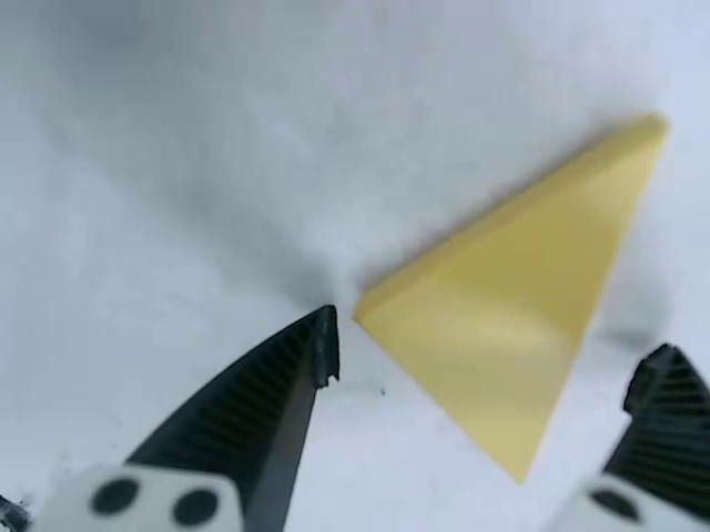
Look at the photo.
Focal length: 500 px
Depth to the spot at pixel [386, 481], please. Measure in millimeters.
166
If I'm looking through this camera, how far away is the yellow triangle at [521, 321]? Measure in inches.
5.0
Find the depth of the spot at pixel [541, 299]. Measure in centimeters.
12.4
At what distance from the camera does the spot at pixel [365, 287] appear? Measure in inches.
5.1
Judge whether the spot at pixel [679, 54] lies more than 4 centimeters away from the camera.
Yes
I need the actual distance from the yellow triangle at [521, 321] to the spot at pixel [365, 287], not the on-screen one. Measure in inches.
1.6
